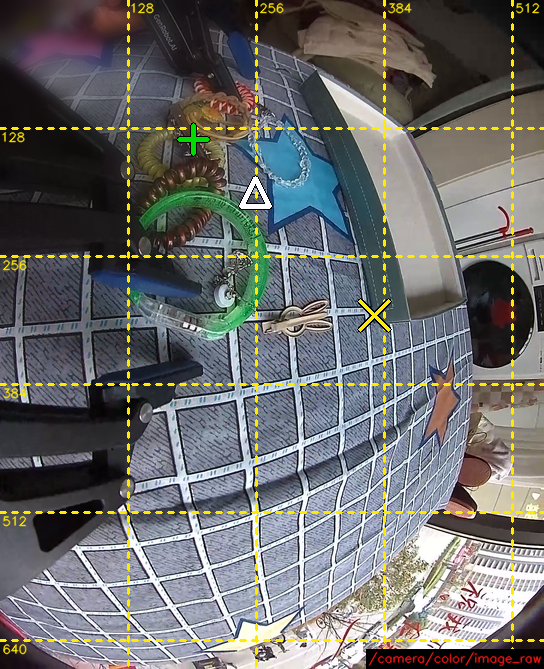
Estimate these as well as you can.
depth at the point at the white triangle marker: 15.7 centimeters
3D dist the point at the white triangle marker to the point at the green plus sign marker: 5.6 centimeters
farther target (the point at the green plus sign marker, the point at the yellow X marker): the point at the yellow X marker
